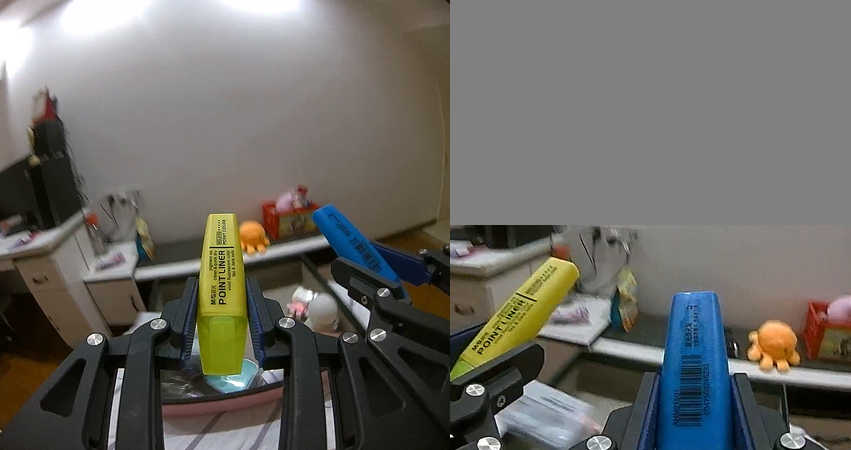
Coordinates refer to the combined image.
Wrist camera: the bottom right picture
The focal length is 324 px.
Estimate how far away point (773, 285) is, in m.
1.305
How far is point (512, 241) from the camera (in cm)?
107.7
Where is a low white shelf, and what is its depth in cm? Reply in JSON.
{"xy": [804, 368], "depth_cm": 108.7}
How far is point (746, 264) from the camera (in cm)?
129.6
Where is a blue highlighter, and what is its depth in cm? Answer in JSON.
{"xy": [695, 394], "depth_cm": 10.6}
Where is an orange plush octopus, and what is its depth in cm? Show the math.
Location: (774, 344)
Opposite edges: (749, 344), (797, 347)
Span in the image = √((797 − 749)² + (347 − 344)²) = 48 px
Real span ≈ 17.1 cm
Distance = focal length × real span / span in the image = 324 × 17.1 / 48 = 115.4 cm
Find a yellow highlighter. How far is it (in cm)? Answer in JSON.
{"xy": [519, 316], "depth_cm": 14.2}
